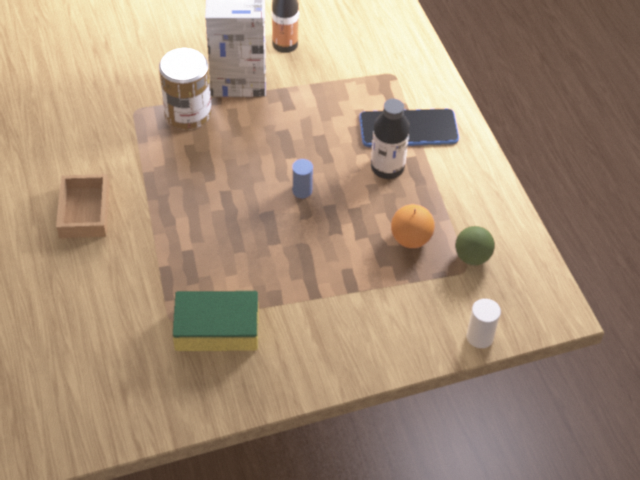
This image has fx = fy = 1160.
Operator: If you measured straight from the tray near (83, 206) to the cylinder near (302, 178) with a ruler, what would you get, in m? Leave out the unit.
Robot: 0.33
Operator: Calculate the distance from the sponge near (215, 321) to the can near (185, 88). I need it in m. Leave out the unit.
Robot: 0.39
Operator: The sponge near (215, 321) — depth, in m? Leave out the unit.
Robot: 1.56
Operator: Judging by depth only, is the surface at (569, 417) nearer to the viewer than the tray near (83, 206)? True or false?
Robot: false
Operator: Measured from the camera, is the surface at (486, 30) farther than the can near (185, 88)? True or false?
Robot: true
